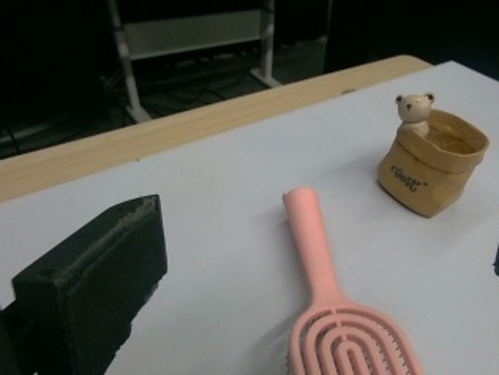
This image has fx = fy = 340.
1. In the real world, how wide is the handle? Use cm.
2.3 centimetres
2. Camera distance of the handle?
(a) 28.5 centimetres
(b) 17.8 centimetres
a
